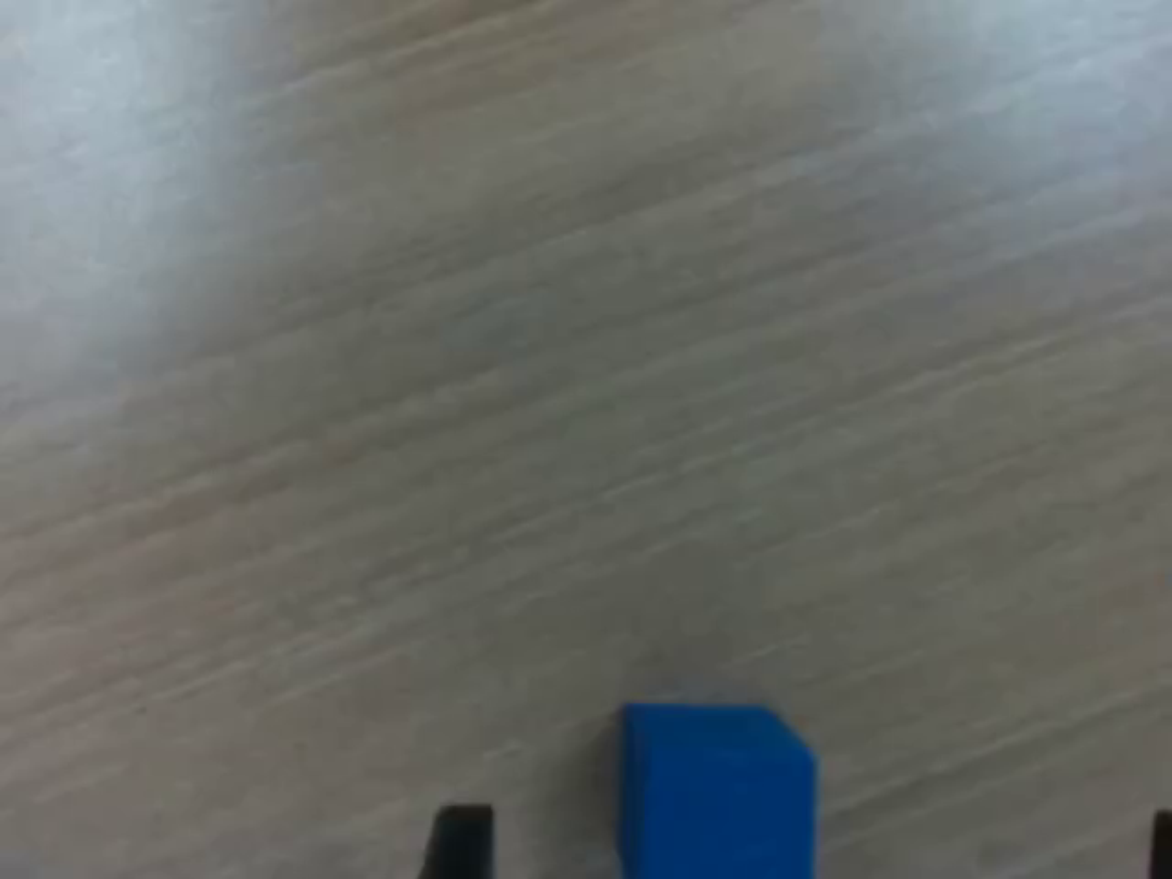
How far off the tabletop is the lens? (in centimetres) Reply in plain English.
It's 18.3 centimetres up.
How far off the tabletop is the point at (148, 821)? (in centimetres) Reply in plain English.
Its height is 0.0 centimetres.
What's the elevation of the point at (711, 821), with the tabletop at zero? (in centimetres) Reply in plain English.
Its height is 2.7 centimetres.
